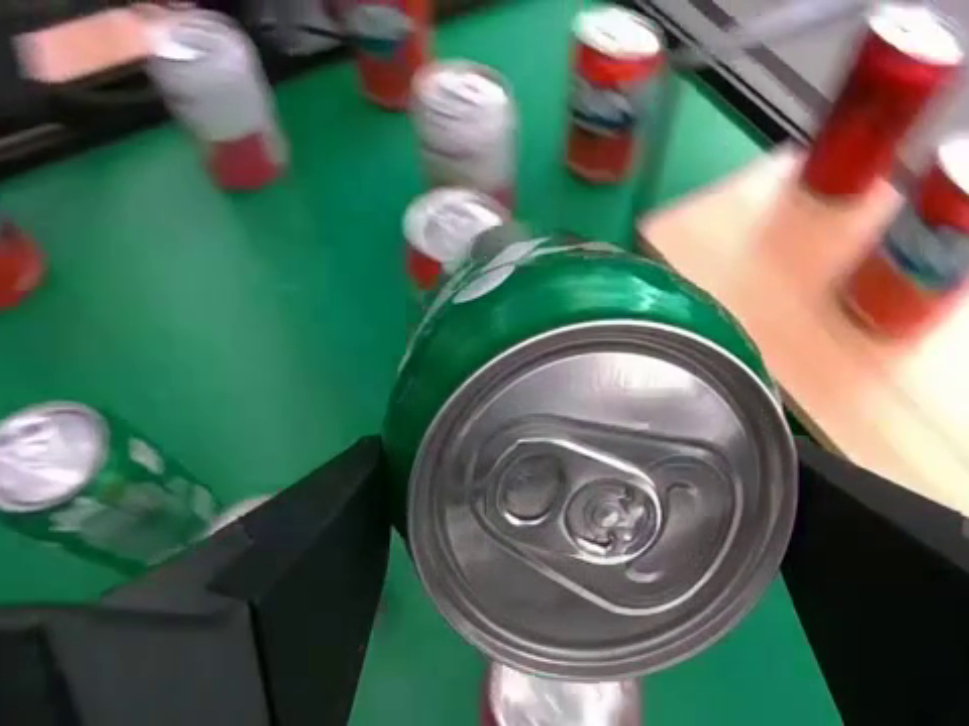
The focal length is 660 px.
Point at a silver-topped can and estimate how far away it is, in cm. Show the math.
Pixel: (461, 103)
Edge pixels: (418, 135), (515, 135)
Apparent span = 515 - 418 = 97 px
True span ≈ 6.5 cm
Distance = focal length · true span / apparent span = 660 · 6.5 / 97 = 44.2 cm
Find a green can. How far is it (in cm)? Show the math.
Pixel: (71, 474)
Edge pixels: (67, 548), (121, 422)
Apparent span = √((121 - 67)² + (548 - 422)²) = 137 px
True span ≈ 6.2 cm
Distance = focal length · true span / apparent span = 660 · 6.2 / 137 = 29.9 cm
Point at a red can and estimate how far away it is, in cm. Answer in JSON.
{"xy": [909, 57], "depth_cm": 38.8}
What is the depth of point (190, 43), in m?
0.445
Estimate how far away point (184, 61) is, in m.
0.440
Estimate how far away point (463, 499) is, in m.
0.087
